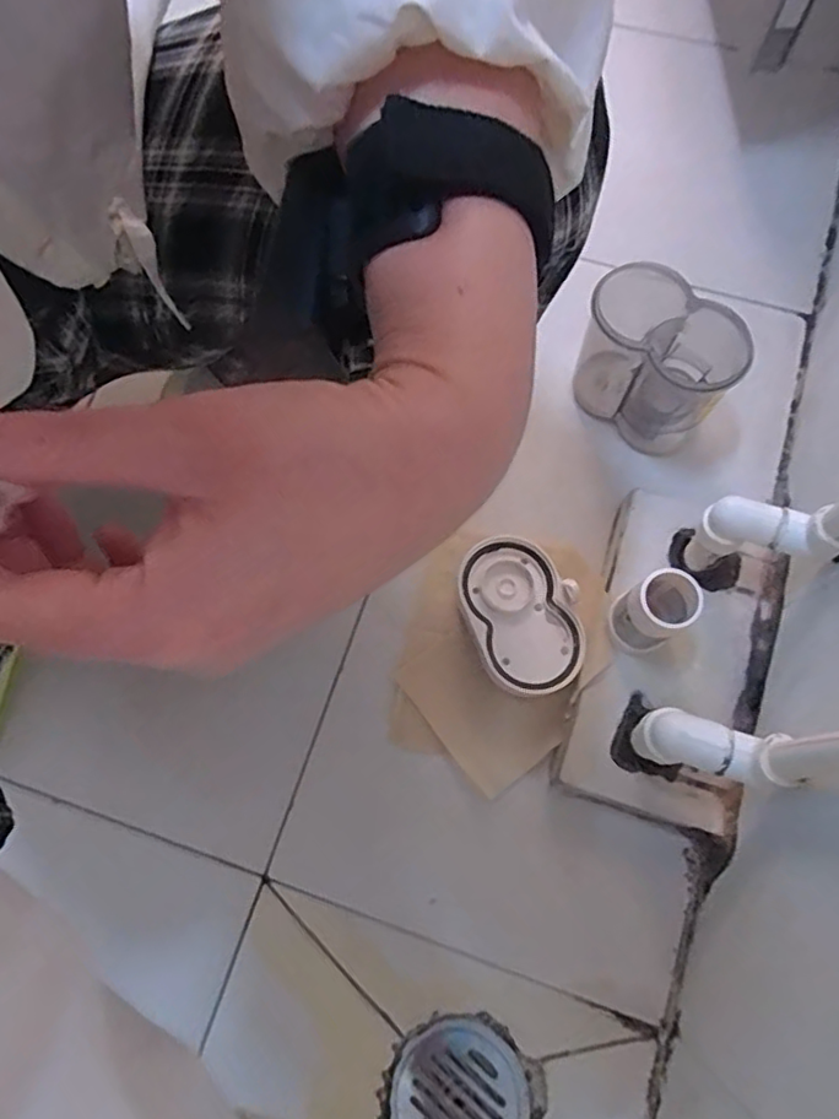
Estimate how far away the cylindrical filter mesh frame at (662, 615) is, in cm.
48.5
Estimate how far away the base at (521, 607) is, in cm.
55.3
